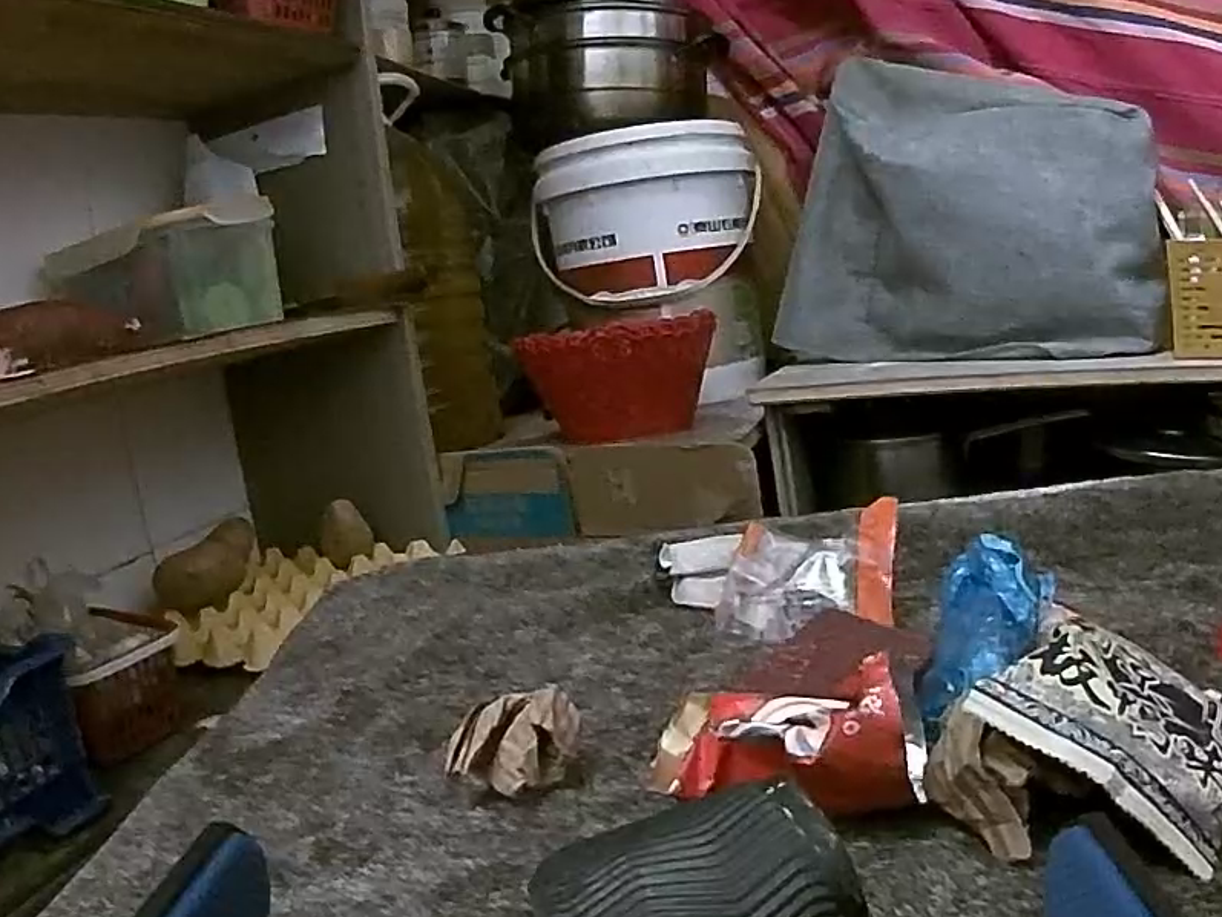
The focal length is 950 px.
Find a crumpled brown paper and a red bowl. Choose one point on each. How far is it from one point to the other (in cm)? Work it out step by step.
Crumpled brown paper: pixel (517, 741), depth: about 35.5 cm
Red bowl: pixel (617, 373), depth: about 100.3 cm
Gap across the image: about 27.3 cm
Depth gap = 100.3 - 35.5 = 64.8 cm
Distance = sqrt(gap across the image^2 + depth gap^2) = sqrt(27.3^2 + 64.8^2) = 70.3 cm
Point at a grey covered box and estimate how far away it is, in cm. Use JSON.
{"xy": [974, 212], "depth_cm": 97.7}
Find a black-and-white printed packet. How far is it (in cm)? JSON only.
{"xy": [1127, 718], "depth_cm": 25.7}
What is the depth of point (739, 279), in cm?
121.1
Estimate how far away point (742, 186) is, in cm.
118.0
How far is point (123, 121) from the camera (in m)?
0.826
